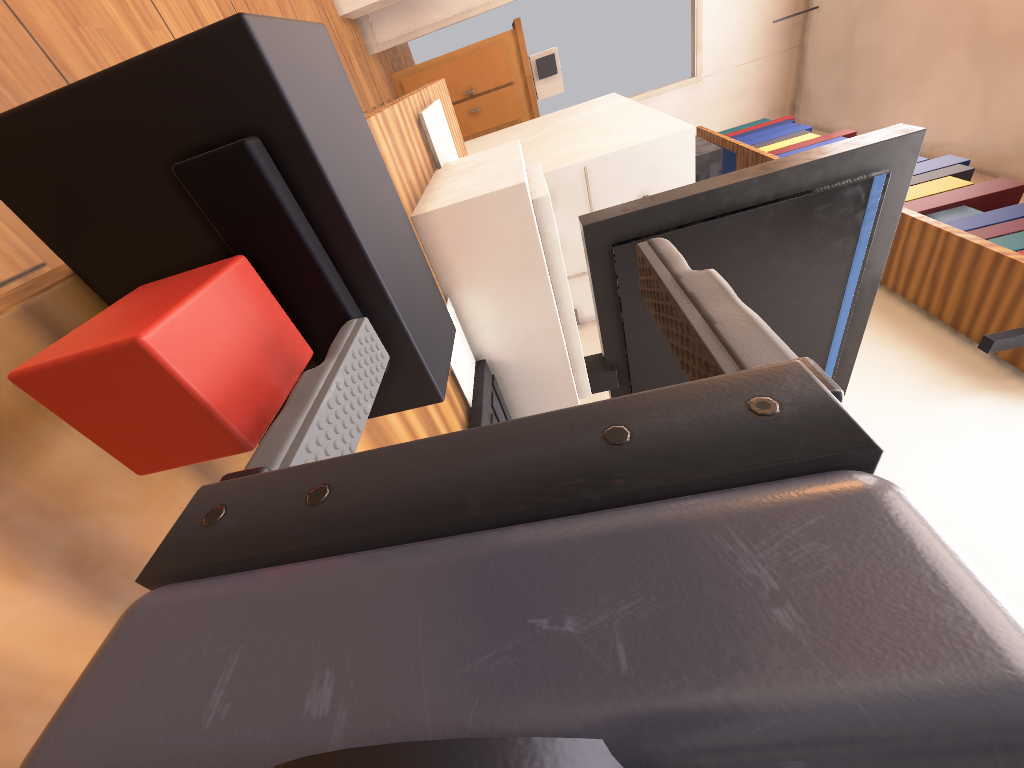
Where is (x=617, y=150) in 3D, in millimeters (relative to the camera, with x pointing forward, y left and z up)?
(1497, -383, 847)

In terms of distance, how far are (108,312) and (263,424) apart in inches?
2.35

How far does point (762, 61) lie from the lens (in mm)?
3009

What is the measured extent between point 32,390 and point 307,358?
7.3 cm

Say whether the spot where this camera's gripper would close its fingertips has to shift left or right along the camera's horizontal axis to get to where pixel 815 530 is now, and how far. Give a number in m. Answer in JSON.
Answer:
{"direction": "right", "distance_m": 0.036}

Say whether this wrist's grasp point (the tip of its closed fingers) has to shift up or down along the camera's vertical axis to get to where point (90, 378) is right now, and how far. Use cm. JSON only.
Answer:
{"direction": "down", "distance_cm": 2.8}

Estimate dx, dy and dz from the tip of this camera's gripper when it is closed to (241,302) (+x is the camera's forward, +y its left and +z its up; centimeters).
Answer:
(-1.5, 8.7, -0.2)

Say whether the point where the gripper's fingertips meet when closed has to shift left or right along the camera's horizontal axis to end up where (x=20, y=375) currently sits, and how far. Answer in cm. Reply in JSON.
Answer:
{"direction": "left", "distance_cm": 12.7}

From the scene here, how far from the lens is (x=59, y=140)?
5.49 inches

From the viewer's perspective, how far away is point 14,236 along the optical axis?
0.750m

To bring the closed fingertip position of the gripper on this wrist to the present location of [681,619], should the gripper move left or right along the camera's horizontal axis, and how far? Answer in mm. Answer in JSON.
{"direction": "right", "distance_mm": 21}

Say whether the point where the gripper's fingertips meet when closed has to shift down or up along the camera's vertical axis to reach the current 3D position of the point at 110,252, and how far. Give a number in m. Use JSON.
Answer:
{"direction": "up", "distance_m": 0.023}

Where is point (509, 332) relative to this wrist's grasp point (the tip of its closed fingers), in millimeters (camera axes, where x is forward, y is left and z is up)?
(594, 1, 64)

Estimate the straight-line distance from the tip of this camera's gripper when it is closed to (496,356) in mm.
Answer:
628

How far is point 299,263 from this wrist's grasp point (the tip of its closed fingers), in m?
0.079

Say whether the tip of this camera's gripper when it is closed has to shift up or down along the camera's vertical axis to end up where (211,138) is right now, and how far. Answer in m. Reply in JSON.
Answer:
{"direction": "up", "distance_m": 0.054}

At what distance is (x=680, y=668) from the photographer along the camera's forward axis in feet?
0.125

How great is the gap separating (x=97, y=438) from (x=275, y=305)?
0.216 feet

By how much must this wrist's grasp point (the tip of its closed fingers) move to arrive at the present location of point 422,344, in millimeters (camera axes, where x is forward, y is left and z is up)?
(51, 40, -10)

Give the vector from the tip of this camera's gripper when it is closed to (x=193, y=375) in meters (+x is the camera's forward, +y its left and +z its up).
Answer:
(-0.038, 0.085, -0.027)
